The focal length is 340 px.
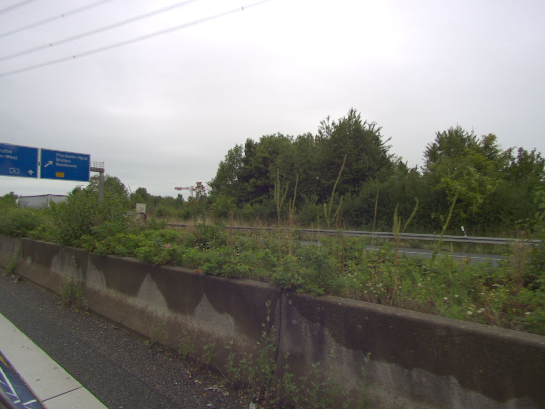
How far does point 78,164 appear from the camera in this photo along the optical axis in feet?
172

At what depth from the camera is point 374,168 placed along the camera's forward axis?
31.2 m

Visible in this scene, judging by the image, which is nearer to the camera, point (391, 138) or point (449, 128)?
point (449, 128)

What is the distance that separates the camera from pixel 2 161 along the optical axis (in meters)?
45.2

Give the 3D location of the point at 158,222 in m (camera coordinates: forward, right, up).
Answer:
(7.60, -2.55, -0.39)

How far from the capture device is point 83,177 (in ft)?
173

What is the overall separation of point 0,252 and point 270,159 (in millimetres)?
33607

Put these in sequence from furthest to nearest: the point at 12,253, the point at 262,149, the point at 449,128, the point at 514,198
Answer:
the point at 262,149 → the point at 449,128 → the point at 514,198 → the point at 12,253

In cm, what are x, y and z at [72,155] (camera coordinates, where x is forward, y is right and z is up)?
(5166, -3050, 719)

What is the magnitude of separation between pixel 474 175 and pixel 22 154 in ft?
177

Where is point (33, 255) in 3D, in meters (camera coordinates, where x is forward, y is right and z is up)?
(7.30, -5.14, -1.06)

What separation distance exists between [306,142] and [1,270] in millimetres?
38168

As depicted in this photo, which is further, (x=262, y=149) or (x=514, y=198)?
(x=262, y=149)

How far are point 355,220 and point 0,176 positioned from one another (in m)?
47.0

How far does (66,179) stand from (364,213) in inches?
1817

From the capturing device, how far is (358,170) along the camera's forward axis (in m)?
30.3

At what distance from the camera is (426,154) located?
101ft

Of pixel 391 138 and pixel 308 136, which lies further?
pixel 308 136

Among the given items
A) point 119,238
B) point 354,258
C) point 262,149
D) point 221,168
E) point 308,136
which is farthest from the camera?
point 308,136

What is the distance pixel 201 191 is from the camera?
6.15 m

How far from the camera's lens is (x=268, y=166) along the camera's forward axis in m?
42.2

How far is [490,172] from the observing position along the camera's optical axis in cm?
2475

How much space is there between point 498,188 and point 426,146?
11.5 meters
